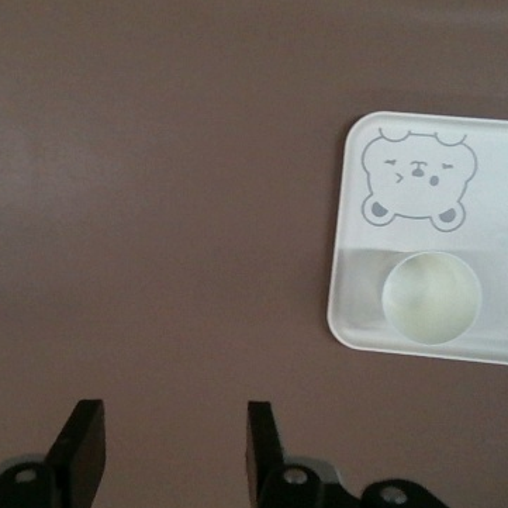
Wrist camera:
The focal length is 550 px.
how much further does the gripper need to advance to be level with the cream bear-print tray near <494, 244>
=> ~34.0 centimeters.
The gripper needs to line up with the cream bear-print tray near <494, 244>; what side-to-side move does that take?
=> Right: 27.4 centimeters.
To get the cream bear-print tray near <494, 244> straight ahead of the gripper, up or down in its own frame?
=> Up.
